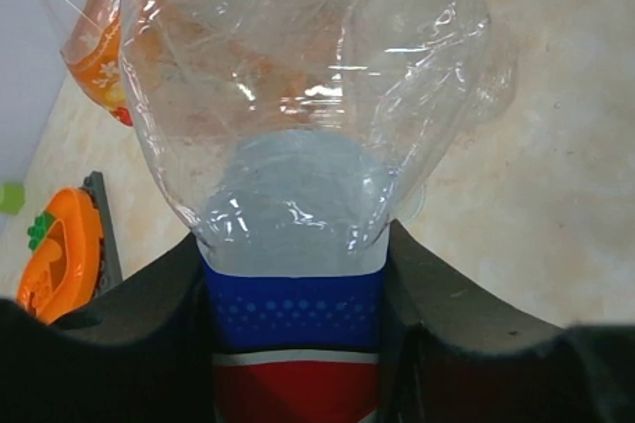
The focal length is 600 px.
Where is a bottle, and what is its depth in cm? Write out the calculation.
Location: (308, 21)
Edge pixels: (135, 126), (458, 126)
Size in pixels = 458 − 135 = 323 px
True size ≈ 5.2 cm
Depth = focal length × true size / size in pixels = 600 × 5.2 / 323 = 9.7 cm
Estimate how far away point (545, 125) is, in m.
0.27
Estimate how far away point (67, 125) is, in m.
0.67
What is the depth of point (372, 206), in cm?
9.1
